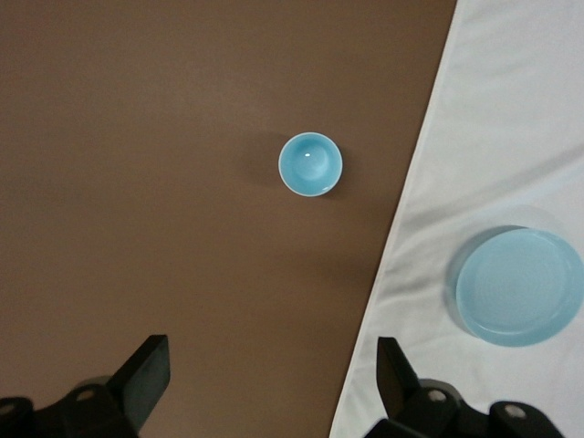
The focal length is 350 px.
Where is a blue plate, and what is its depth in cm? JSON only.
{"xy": [520, 286], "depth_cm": 52.4}
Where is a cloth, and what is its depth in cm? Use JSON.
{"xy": [497, 161], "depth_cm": 49.8}
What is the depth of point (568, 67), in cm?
46.9
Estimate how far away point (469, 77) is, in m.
0.478
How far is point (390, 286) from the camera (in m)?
0.540
